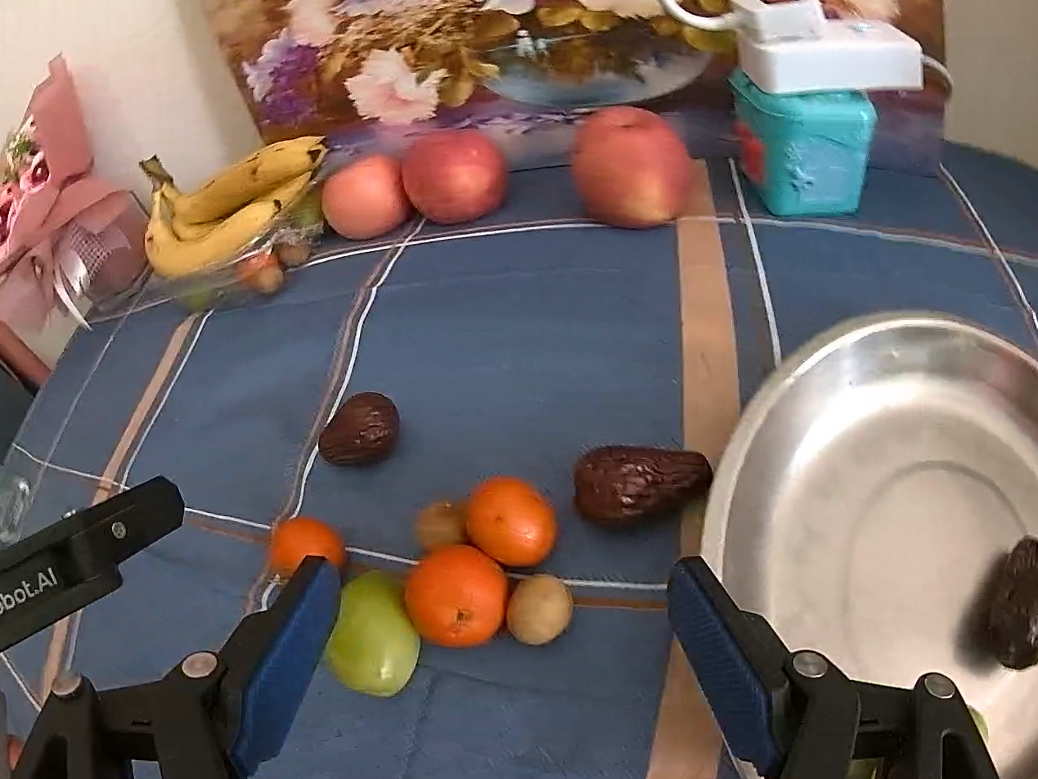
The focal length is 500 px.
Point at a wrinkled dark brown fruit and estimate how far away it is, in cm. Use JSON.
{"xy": [622, 486], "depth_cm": 17.9}
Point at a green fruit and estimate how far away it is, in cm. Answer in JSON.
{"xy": [372, 648], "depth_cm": 17.0}
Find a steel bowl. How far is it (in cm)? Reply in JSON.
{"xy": [877, 479], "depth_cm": 16.9}
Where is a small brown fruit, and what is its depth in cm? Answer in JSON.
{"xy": [541, 608], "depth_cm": 17.0}
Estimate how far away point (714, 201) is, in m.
0.282
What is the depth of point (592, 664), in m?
0.171
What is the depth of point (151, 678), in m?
0.216
